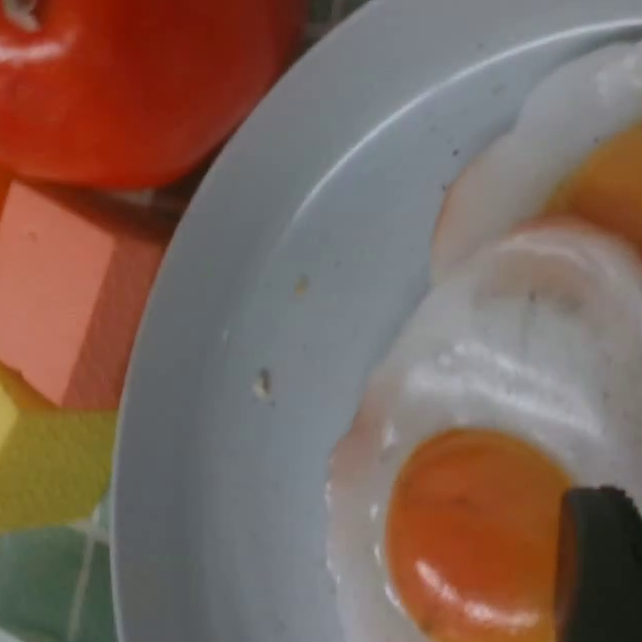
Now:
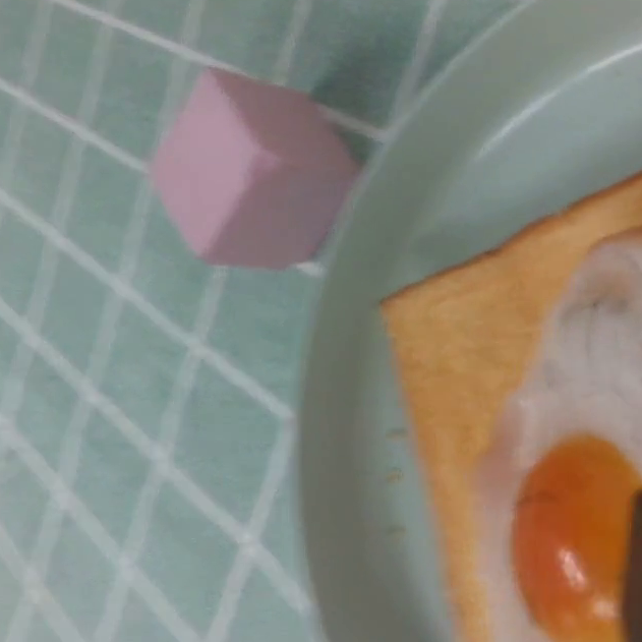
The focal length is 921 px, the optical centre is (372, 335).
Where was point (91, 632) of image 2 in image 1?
out of view
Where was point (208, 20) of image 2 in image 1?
out of view
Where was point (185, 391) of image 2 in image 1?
out of view
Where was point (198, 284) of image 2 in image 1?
out of view
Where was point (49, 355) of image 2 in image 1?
out of view
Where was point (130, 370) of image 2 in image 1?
out of view
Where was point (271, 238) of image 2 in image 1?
out of view
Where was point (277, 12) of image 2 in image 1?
out of view
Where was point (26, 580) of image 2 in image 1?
out of view
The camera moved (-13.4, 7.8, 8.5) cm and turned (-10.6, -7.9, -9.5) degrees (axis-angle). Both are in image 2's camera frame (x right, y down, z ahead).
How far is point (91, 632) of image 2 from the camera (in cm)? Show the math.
Match in image 1: out of view, so can't triangulate
Depth ≈ 32.9 cm
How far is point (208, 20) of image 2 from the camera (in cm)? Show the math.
Match in image 1: out of view, so can't triangulate
Depth ≈ 29.4 cm
